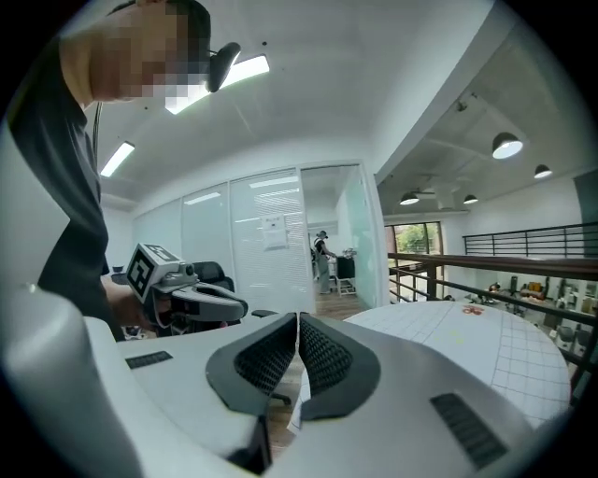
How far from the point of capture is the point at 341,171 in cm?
200.9

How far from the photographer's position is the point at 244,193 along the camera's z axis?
1953 millimetres

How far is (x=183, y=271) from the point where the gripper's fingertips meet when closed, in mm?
194

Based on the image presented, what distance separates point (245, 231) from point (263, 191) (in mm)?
633

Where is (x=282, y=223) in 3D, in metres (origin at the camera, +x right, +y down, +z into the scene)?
(-0.227, -0.229, 1.852)

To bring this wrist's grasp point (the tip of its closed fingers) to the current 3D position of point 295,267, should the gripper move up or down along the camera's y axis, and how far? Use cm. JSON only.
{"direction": "down", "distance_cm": 29.4}

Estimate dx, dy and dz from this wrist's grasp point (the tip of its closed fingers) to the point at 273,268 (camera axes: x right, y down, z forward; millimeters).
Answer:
(-345, 317, 1733)

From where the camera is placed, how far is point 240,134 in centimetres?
202.3

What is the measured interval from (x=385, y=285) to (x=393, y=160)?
1.552 metres

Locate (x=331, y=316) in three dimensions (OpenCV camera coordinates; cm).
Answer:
(51.7, 123.5, 211.4)

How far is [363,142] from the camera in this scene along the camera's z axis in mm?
1776

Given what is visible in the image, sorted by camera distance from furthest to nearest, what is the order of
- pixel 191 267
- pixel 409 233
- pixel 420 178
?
pixel 409 233 → pixel 420 178 → pixel 191 267

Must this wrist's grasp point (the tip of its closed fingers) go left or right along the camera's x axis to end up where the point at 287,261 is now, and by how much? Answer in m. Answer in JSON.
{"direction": "left", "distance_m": 0.155}

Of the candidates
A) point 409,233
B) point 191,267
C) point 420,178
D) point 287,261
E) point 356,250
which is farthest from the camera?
point 409,233

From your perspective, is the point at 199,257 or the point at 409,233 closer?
the point at 199,257

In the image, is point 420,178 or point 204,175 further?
point 420,178

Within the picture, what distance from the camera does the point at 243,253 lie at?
1.906 m

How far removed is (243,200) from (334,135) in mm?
1719

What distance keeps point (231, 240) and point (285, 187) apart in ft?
3.595

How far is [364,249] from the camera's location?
79.97 inches

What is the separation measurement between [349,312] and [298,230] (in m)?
1.619

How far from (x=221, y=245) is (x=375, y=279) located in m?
2.249

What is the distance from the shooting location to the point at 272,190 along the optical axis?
6.232 feet

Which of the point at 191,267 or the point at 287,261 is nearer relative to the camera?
the point at 191,267

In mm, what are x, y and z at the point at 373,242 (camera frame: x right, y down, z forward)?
(970, 20, 1728)

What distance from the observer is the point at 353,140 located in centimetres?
179.8

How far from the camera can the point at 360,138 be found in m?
1.784
